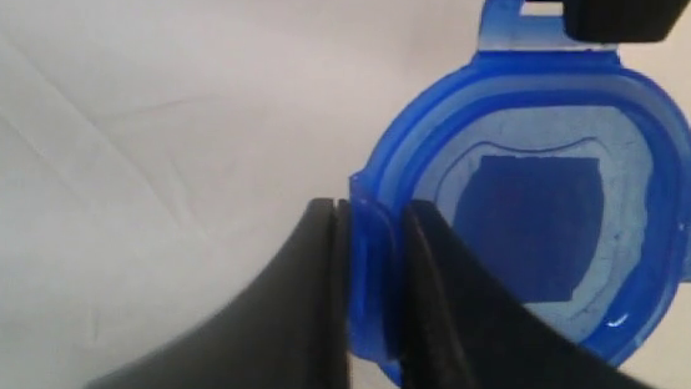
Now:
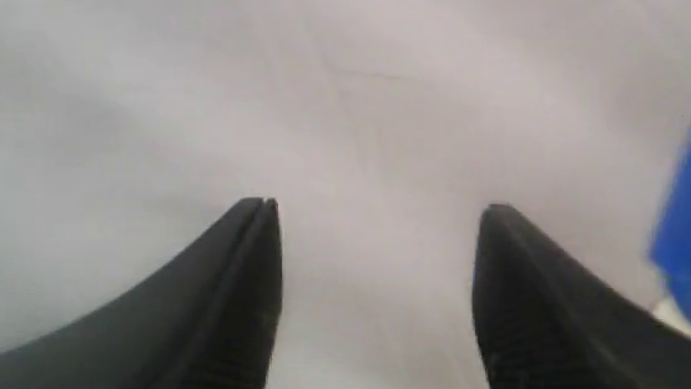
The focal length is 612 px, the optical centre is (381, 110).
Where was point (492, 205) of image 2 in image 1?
[316, 201]
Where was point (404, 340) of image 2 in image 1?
hidden
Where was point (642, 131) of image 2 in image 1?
[429, 76]
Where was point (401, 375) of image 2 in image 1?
out of view
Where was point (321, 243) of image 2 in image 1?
[153, 315]
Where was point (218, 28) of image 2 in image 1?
out of view
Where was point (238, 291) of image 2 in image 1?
on the gripper
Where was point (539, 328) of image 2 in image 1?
on the gripper
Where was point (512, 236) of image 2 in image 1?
on the gripper
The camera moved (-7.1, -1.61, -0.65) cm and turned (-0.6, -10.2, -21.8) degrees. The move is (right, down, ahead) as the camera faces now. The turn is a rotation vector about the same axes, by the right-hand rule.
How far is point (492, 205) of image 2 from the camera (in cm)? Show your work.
Same point in image 1: (316, 201)
Lens distortion: small
Without the rotation = (316, 201) rotated by (0.6, 10.2, 21.8) degrees = (395, 184)
Shift in x = 395 - 492 = -97 px
Pixels from centre = 395 - 381 = 14 px
Depth = (focal length · move right - pixels from centre · move ahead) / shift = (612 · (-7.1) - 14 · (-0.65)) / (-97) = (-4345.2 - (-9.1)) / (-97) = -4336.1 / (-97) = 44.7 cm
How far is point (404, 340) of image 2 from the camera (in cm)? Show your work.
Same point in image 1: hidden, so can't triangulate
Depth ≈ 45.9 cm
